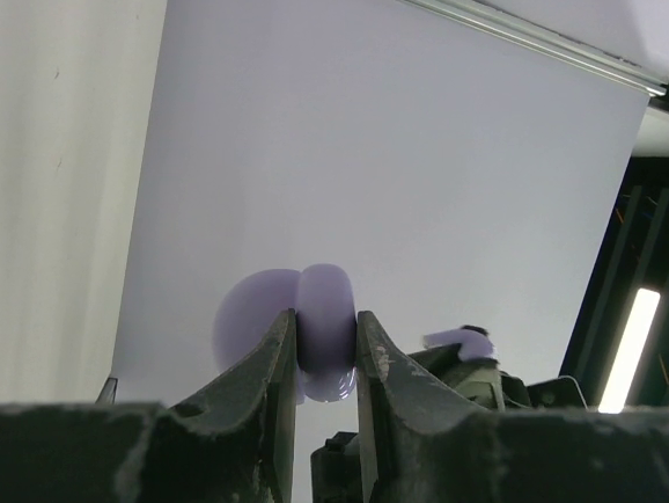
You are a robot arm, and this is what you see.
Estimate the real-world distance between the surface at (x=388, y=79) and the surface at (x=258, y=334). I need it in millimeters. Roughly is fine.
Around 705 millimeters

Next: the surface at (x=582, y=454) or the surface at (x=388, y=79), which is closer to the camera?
The surface at (x=582, y=454)

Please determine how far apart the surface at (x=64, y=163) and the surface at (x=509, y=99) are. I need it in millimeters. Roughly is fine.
Around 771 millimeters

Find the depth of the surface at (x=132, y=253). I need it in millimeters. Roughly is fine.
Around 713 millimeters

